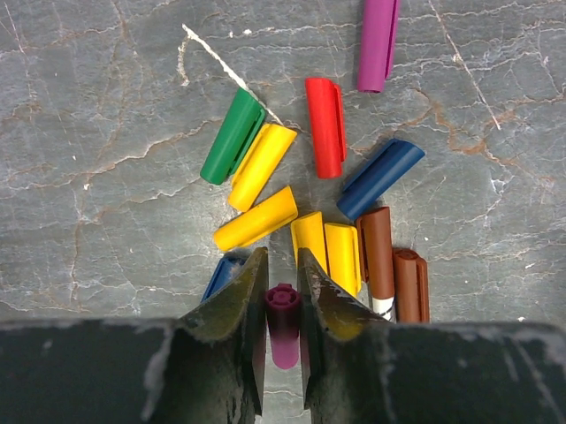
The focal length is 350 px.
Q1. Depth to the surface at <348, 141>, please. (Unit: m) Just the number.
A1. 0.15

Q2. Estimate depth: the surface at <542, 159>. (Unit: m) Just the number.
A2. 0.15

Q3. Is the surface at <511, 347> more distant from the camera than 0.06 meters? Return a boolean.
A3. False

Q4. What's the distance to the surface at <127, 48> from the camera position, in m? Just the number.
A4. 0.15

